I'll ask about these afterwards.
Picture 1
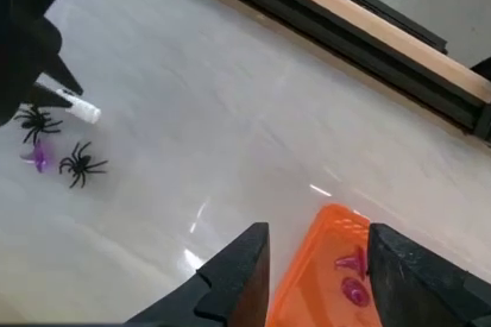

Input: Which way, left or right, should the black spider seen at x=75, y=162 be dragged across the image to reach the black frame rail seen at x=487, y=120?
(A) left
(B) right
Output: (B) right
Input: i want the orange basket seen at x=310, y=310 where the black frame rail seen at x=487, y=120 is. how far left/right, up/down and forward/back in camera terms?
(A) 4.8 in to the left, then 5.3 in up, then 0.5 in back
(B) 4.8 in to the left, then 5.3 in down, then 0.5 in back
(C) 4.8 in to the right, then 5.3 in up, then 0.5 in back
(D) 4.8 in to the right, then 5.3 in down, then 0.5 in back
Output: (C) 4.8 in to the right, then 5.3 in up, then 0.5 in back
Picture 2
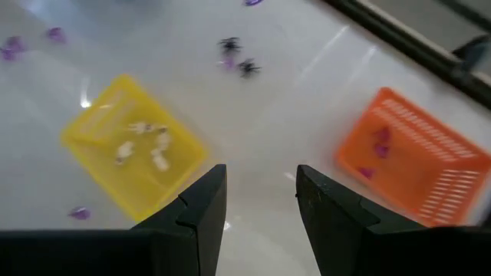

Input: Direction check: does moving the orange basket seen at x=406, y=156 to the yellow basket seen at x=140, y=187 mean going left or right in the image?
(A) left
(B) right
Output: (A) left
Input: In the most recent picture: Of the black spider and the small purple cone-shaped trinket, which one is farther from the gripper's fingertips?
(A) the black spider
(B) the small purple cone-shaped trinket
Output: (B) the small purple cone-shaped trinket
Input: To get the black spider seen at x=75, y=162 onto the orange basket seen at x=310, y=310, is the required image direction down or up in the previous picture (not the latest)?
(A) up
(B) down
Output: (B) down
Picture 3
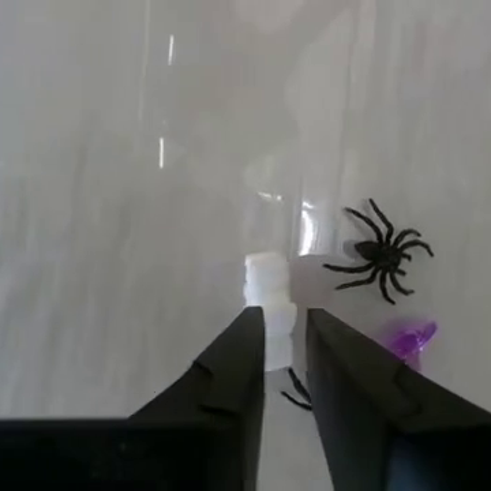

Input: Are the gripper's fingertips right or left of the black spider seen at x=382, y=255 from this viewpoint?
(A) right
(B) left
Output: (B) left
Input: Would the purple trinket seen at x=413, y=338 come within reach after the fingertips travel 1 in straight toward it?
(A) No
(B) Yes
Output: (A) No
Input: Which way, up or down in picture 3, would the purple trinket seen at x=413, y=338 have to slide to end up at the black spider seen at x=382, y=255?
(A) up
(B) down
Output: (A) up
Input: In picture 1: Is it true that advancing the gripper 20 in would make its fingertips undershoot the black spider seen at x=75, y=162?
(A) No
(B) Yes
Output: (A) No
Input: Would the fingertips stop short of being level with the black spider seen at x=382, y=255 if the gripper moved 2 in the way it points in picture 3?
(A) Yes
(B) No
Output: (B) No
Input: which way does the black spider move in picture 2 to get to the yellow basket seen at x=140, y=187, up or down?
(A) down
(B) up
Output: (A) down
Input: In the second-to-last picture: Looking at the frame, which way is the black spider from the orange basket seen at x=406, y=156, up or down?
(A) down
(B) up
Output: (B) up
